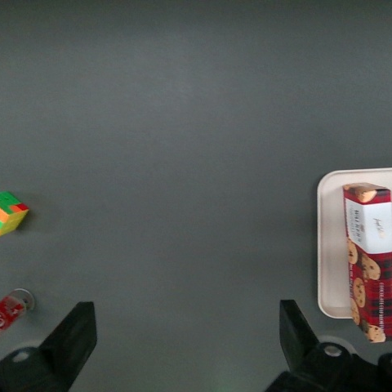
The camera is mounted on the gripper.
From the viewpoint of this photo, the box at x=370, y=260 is 457 millimeters away.
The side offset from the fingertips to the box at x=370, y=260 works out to 249 millimeters right.
